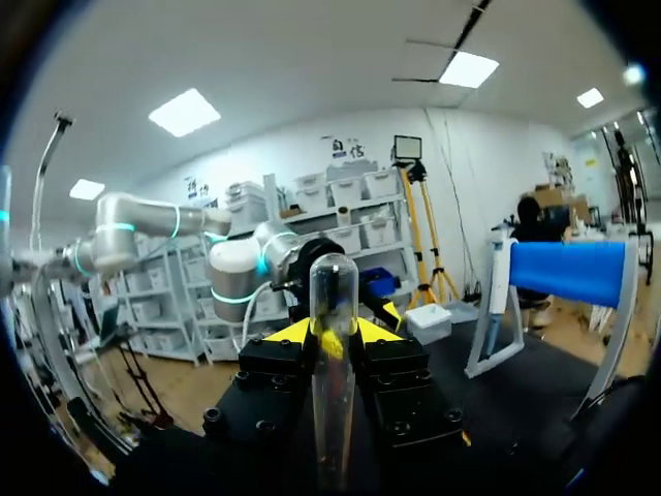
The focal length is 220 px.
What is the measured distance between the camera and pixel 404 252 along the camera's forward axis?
90.50 inches

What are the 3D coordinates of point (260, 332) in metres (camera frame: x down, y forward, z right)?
(0.919, 1.978, -0.748)

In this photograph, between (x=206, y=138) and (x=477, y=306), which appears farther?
(x=206, y=138)

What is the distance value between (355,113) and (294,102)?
81.0 cm

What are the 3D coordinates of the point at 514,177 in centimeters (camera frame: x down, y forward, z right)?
(-95.2, 231.2, 267.9)

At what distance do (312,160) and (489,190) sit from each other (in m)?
2.339

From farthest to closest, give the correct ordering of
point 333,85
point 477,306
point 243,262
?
point 477,306
point 333,85
point 243,262

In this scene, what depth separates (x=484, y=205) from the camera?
232.7 centimetres

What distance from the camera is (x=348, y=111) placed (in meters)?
2.360

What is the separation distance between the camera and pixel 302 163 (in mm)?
2412

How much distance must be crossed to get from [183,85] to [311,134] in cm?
161.9

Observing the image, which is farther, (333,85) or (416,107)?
(416,107)

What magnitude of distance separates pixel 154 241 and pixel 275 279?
251.8 cm

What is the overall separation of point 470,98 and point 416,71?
1095mm

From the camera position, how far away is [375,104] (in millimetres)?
2271

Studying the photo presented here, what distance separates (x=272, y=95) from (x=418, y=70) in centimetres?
153.1

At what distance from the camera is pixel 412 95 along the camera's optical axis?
2.086 meters

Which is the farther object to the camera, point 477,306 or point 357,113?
point 357,113

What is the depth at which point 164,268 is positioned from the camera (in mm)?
1945

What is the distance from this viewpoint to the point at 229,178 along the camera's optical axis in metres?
2.436

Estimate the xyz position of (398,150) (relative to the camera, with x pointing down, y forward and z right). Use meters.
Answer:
(-0.733, 1.601, 0.510)

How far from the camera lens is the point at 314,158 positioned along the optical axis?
2409 mm

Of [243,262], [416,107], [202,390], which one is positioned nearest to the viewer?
[243,262]
